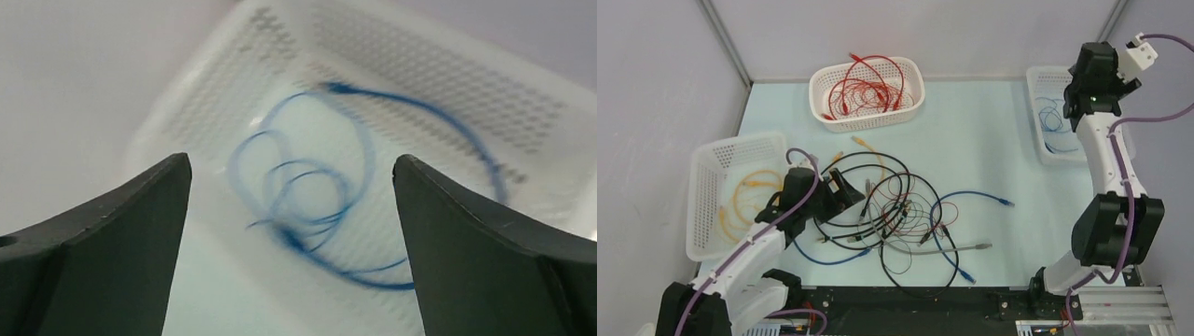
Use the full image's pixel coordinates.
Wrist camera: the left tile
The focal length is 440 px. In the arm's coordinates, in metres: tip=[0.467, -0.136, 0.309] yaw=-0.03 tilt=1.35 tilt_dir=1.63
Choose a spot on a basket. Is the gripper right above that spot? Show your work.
Basket: at (456, 41)
Going straight down, the gripper lands at: (415, 261)
Error right in the picture ≈ 0.066 m
Error up in the picture ≈ 0.156 m
Picture right, in the arm's axes = (cos(yaw), sin(yaw)) = (cos(-0.03), sin(-0.03)) = (1.000, -0.030)
Picture up, in the arm's axes = (-sin(yaw), cos(yaw)) = (0.030, 1.000)
Move = error right × picture right + error up × picture up = 0.066 × (1.000, -0.030) + 0.156 × (0.030, 1.000) = (0.071, 0.154) m
Target = tip + move = (0.467, -0.136) + (0.071, 0.154) = (0.538, 0.018) m
Distance to move = √(0.071² + 0.154²) = 0.170 m
Lined up (within 0.02 m)? 0.170 ≥ 0.02, so no
